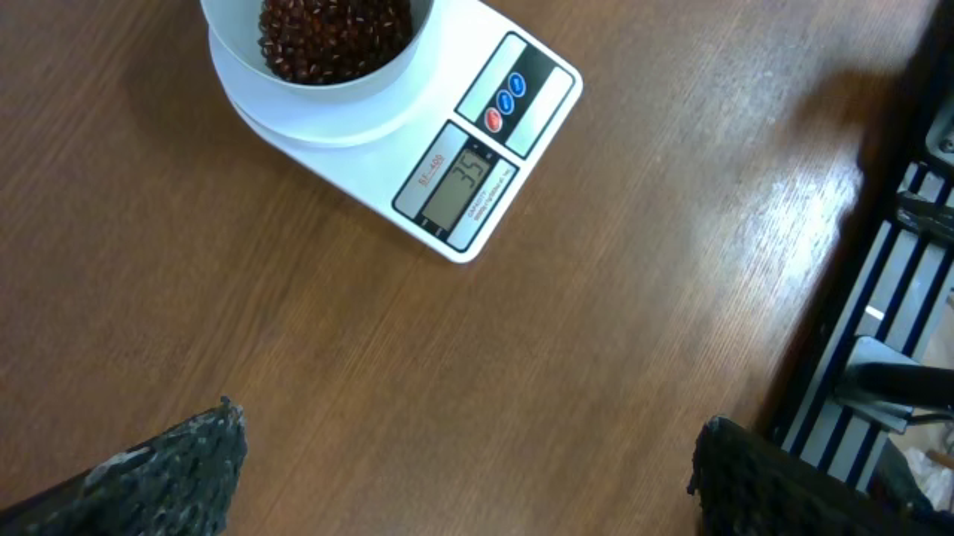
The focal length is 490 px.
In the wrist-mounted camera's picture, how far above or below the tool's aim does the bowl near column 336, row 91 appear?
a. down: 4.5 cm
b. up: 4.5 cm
b. up: 4.5 cm
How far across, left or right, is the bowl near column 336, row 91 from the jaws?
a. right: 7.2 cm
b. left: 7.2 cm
b. left: 7.2 cm
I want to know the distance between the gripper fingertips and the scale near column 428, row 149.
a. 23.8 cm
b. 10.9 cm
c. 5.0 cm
a. 23.8 cm
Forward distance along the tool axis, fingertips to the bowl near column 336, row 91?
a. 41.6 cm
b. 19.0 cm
b. 19.0 cm
